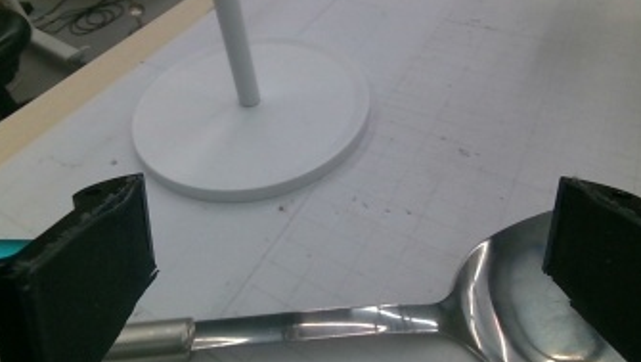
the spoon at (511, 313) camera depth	23.9 cm
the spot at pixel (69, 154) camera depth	35.0 cm
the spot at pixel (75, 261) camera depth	6.1 cm
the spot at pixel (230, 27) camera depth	30.6 cm
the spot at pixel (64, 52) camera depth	162.7 cm
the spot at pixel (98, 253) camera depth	6.7 cm
